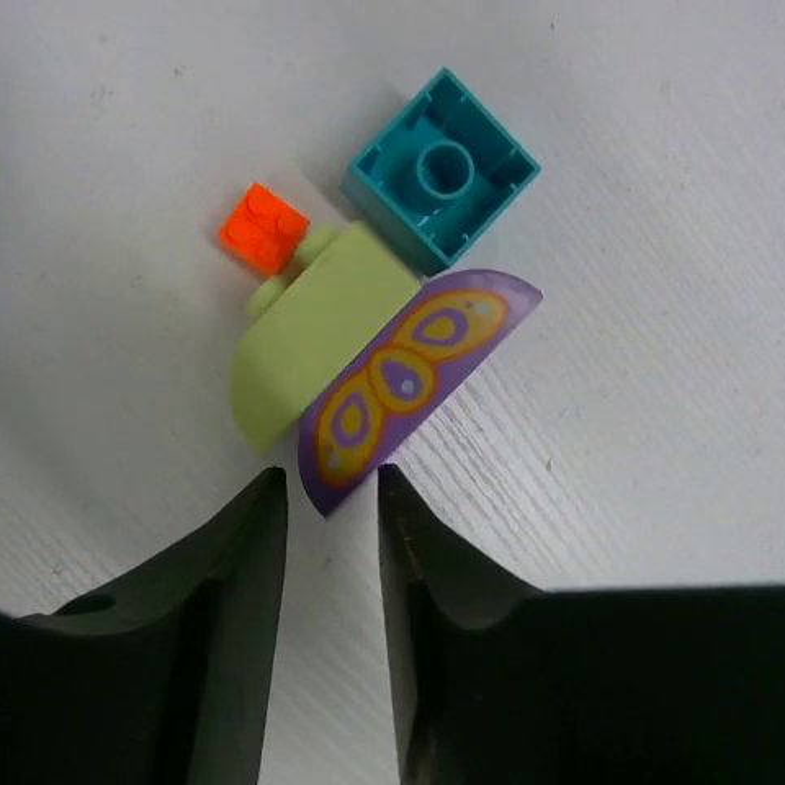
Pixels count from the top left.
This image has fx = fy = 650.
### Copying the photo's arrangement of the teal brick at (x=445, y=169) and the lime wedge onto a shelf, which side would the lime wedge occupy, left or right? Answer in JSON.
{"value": "left"}

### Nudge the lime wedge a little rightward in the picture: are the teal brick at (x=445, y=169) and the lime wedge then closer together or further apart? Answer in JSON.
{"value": "closer together"}

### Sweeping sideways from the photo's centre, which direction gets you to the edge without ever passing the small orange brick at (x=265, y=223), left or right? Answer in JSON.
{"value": "right"}

